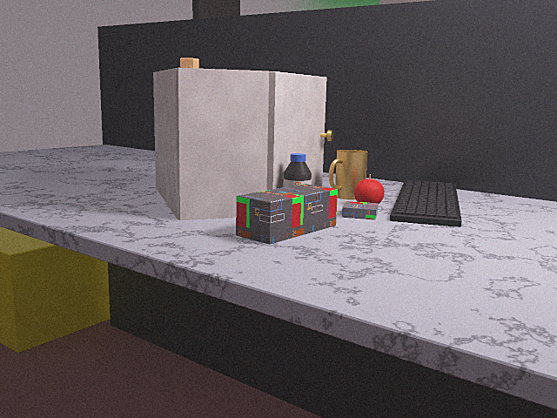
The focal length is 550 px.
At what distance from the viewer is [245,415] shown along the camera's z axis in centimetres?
180.7

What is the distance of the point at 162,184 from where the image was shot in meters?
1.207

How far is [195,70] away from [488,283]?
59.3 centimetres

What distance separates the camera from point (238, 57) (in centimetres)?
178.8

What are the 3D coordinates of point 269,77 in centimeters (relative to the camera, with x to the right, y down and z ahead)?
(-1.7, -24.2, 101.3)

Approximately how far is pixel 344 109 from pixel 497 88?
42.6 centimetres

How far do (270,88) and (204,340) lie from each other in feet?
4.362

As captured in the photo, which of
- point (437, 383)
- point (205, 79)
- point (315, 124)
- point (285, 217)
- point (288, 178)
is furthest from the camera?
point (437, 383)

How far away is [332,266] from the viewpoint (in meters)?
0.764

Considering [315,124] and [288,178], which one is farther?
[315,124]

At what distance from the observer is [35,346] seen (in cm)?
223.9

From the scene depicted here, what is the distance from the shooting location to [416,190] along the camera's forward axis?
4.233 feet

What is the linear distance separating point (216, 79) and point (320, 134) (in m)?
0.403

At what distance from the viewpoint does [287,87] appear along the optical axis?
107.4 cm

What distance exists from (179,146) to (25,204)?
1.232 feet

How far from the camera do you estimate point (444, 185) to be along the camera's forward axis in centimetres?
136.3

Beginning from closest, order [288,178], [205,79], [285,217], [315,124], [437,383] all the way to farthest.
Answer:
[285,217] < [205,79] < [288,178] < [315,124] < [437,383]

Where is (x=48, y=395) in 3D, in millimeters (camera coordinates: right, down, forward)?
(-793, 643, 1894)

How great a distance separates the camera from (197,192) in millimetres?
1009

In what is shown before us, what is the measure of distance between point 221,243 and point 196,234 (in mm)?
68

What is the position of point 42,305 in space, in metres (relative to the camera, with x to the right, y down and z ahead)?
(-0.962, 0.391, 2.237)

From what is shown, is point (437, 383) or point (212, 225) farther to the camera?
point (437, 383)
